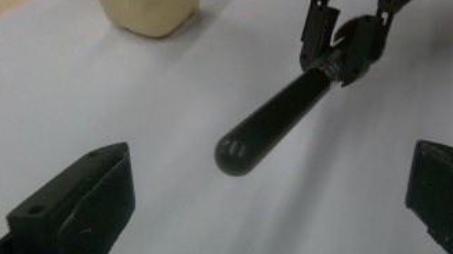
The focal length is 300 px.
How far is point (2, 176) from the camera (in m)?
0.21
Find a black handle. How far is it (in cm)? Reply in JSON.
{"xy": [252, 140], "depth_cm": 11.1}
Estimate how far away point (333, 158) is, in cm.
21.9
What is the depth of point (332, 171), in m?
0.21
